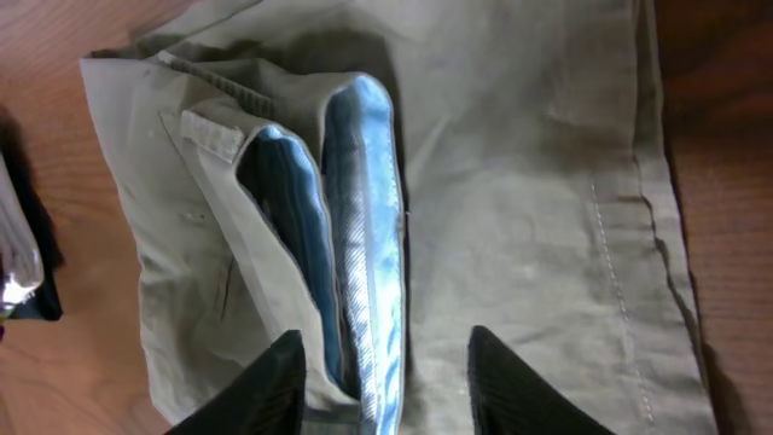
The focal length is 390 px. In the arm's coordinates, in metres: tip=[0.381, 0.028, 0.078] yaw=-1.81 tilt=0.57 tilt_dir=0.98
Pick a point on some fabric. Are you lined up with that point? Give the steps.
Fabric: pixel (546, 255)
Where the gripper would land: (489, 256)
Gap right in the picture ≈ 0.023 m
Gap up in the picture ≈ 0.004 m
Picture right, in the arm's axes = (cos(yaw), sin(yaw)) = (cos(-1.81), sin(-1.81)) = (-0.237, -0.972)
Picture up, in the arm's axes = (-sin(yaw), cos(yaw)) = (0.972, -0.237)
Move = gap right · picture right + gap up · picture up = 0.023 · (-0.237, -0.972) + 0.004 · (0.972, -0.237) = (-0.002, -0.023) m
Target = tip + move = (0.381, 0.028) + (-0.002, -0.023) = (0.379, 0.005) m
Length of the move = √((-0.002)² + (-0.023)²) = 0.023 m
Lined up (within 0.02 m)? 0.023 ≥ 0.02, so no
